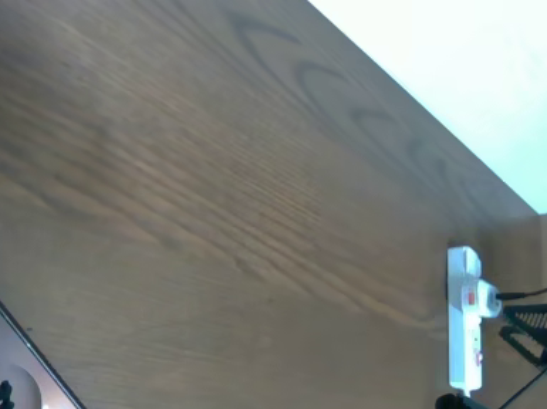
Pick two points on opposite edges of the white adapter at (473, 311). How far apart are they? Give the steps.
Physical size ≈ 20.4 cm
Edges: (472, 249), (476, 388)
Apparent size = √((476 - 472)² + (388 - 249)²) = 139 px
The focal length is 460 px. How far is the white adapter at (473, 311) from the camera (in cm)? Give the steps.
Distance from the camera = focal length × physical size / apparent size = 460 × 20.4 / 139 = 67.5 cm
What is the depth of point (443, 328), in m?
0.666
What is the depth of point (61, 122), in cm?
32.8
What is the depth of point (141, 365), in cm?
34.3
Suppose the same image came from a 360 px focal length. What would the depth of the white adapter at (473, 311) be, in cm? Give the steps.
Distance from the camera = focal length × physical size / apparent size = 360 × 20.4 / 139 = 52.8 cm
